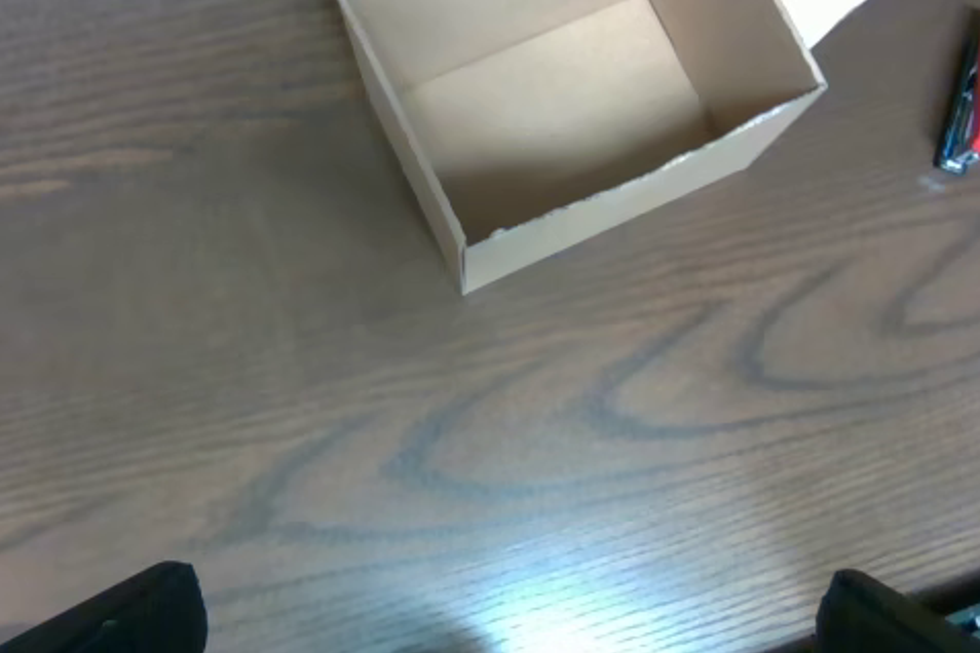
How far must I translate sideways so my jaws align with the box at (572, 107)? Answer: Close to 40 mm to the right.
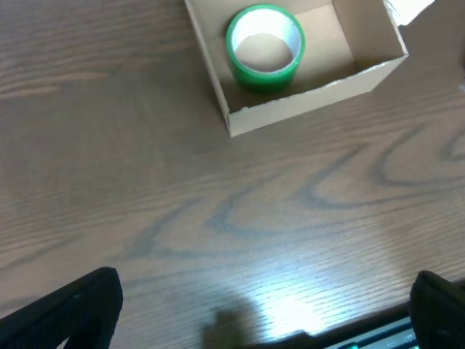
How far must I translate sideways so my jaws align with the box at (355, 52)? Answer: Close to 118 mm to the right.
